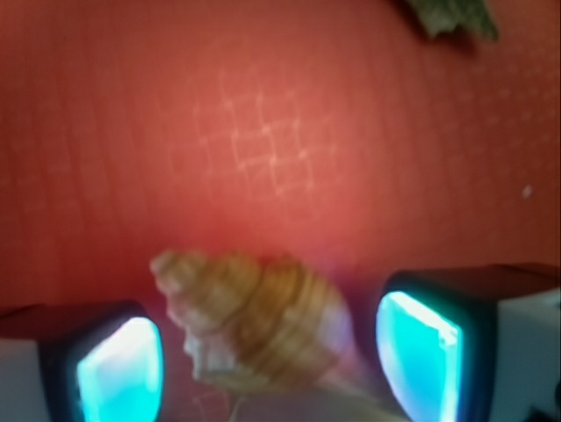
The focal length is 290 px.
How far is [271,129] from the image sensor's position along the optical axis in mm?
76

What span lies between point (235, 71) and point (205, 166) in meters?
0.03

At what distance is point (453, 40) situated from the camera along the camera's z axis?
8.4 centimetres

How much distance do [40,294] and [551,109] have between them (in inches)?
6.65

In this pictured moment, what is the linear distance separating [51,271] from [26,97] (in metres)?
0.04

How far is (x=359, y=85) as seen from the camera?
0.260 ft

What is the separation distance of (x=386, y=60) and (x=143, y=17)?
6.8 cm

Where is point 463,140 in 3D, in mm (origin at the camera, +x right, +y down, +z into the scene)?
(59, -23, 84)

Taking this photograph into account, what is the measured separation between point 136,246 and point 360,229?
58 millimetres

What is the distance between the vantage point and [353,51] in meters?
0.08

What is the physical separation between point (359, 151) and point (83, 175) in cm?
7.1

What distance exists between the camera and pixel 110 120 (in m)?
0.07

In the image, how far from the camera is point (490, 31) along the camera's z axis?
0.245ft

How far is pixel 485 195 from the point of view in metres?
0.09

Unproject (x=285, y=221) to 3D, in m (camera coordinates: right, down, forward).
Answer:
(0.005, 0.002, 0.076)

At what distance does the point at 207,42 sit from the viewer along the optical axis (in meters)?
0.07

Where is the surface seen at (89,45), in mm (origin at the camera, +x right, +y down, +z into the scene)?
(-45, -43, 69)

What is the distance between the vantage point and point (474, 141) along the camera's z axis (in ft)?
0.28
